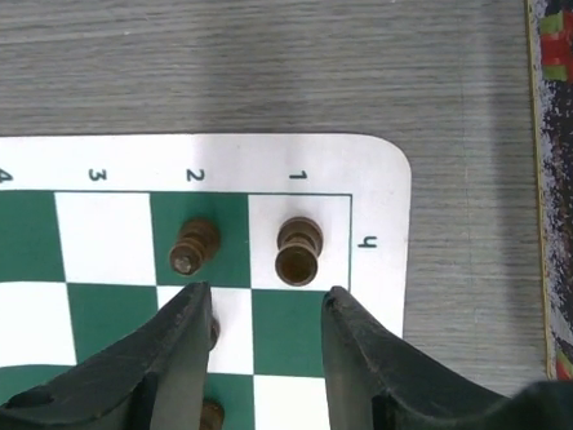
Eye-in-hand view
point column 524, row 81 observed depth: 188 mm
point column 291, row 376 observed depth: 221 mm
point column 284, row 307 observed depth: 214 mm
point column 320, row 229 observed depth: 205 mm
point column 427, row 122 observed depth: 193 mm
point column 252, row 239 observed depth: 208 mm
